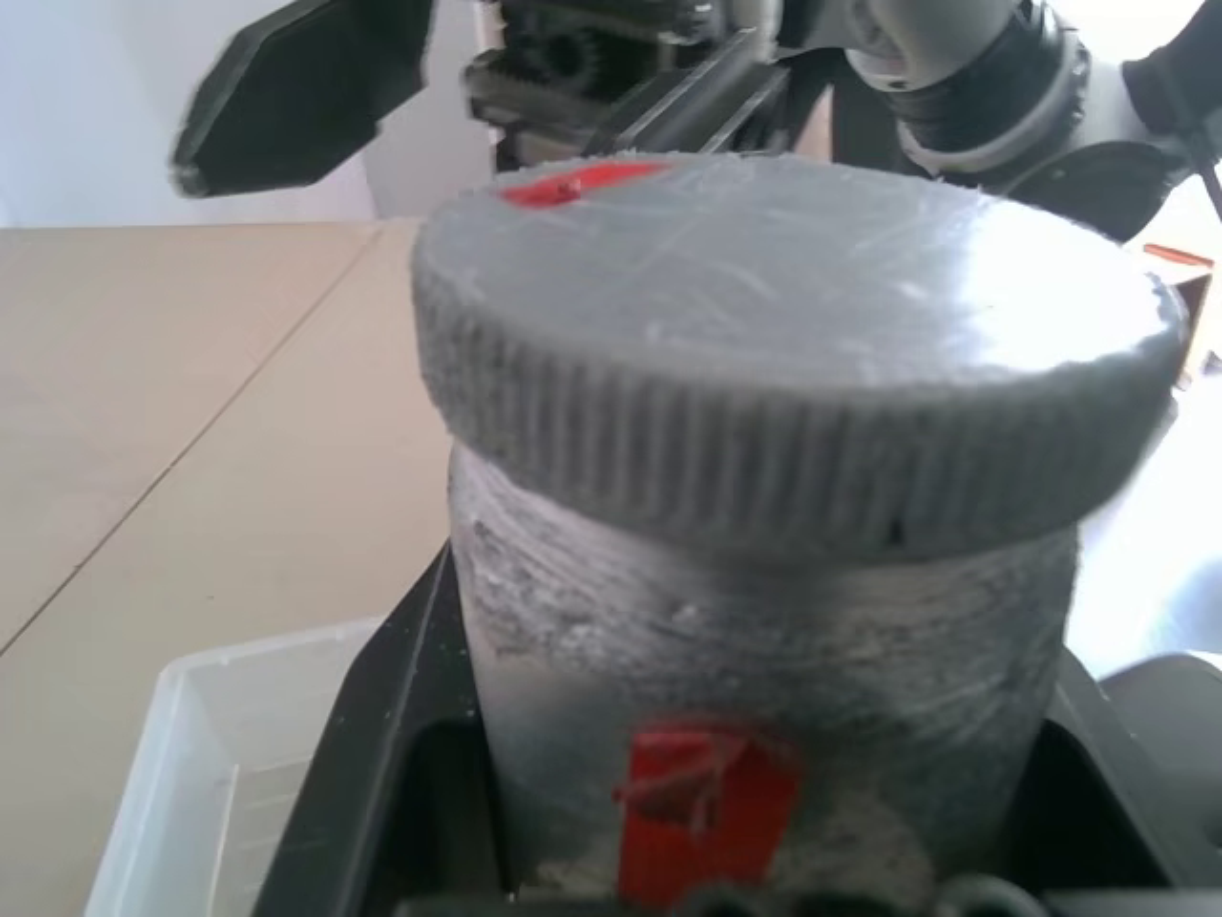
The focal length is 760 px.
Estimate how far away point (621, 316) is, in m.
0.05
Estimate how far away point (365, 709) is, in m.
0.06
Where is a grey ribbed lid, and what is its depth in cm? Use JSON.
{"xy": [774, 354], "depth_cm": 4.9}
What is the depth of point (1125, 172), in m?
0.26
